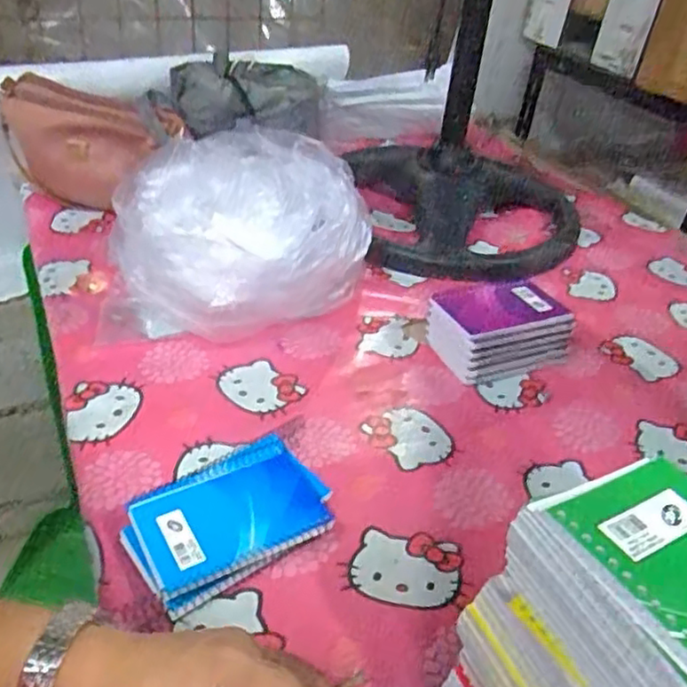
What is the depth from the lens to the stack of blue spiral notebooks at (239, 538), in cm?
52.8
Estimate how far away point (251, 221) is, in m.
0.705
